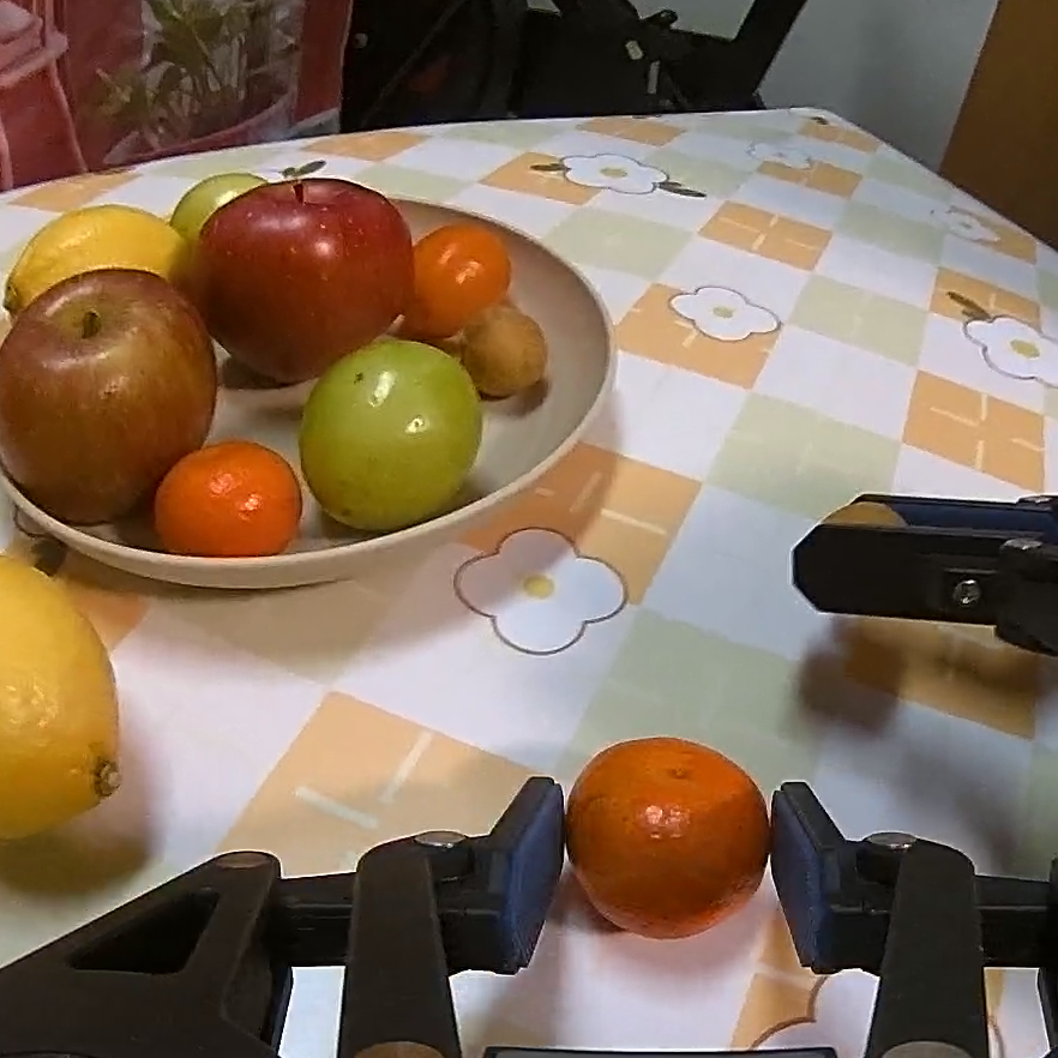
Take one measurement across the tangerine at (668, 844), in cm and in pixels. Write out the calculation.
Physical size: about 3.5 cm
Opposite edges: (668, 738), (668, 938)
Size in the image = 938 - 738 = 200 px
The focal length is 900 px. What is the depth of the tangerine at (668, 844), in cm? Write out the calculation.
Depth = focal length * physical size / size in the image = 900 * 3.5 / 200 = 15.8 cm
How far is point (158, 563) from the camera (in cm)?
17.9
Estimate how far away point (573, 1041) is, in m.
0.154
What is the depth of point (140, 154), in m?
0.862
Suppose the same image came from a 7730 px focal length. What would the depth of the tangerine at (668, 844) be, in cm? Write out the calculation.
Depth = focal length * physical size / size in the image = 7730 * 3.5 / 200 = 135.3 cm
